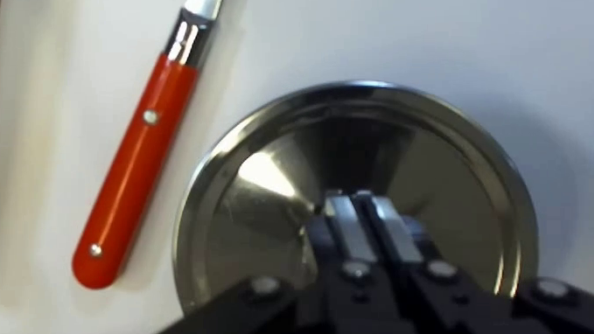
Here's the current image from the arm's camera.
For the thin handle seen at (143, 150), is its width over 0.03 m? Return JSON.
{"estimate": false}

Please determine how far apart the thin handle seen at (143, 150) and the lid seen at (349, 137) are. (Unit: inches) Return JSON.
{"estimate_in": 2.7}

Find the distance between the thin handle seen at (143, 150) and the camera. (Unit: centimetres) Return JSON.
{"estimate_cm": 20.7}

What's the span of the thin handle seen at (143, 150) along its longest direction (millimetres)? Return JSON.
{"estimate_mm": 84}

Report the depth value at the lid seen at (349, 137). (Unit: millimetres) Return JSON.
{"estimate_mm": 178}

